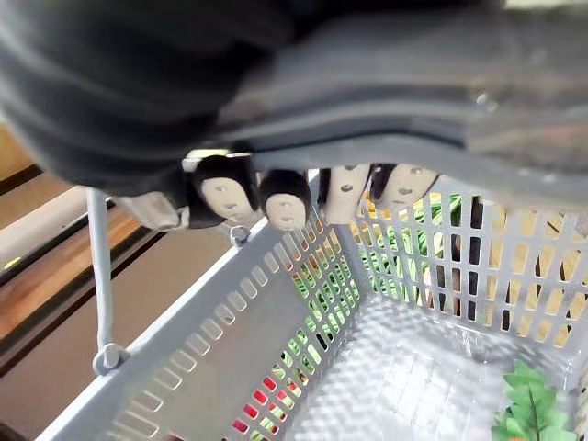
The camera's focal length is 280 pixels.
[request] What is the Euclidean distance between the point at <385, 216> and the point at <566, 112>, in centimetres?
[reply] Roughly 25.0 centimetres in a straight line.
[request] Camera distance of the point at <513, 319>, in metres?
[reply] Roughly 0.242 metres from the viewpoint.
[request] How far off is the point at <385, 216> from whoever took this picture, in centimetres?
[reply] Roughly 29.3 centimetres from the viewpoint.
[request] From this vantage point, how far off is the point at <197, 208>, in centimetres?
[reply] Roughly 9.2 centimetres.
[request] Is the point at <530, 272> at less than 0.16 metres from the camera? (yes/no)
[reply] No
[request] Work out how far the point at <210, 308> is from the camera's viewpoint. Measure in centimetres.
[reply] I'd estimate 19.0 centimetres.
